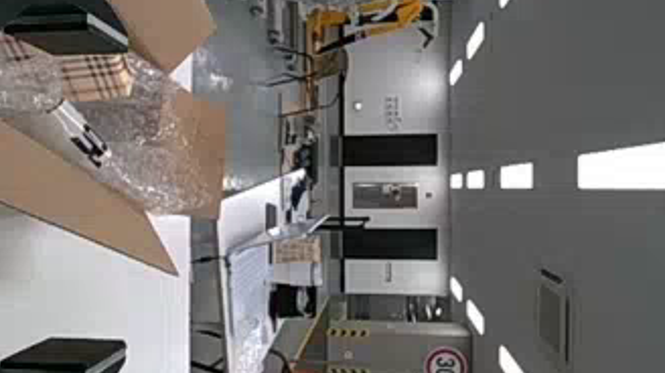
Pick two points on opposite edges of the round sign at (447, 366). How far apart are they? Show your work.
True size ≈ 44.3 cm
Edges: (426, 366), (467, 366)
Size in the image = 467 - 426 = 41 px
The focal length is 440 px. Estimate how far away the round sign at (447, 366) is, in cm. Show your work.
Depth = focal length × true size / size in the image = 440 × 44.3 / 41 = 475.4 cm
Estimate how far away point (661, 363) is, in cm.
249.3
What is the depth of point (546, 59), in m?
4.34
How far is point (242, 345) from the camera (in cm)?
126.4
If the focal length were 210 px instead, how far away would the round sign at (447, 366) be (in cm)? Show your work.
Depth = focal length × true size / size in the image = 210 × 44.3 / 41 = 226.9 cm
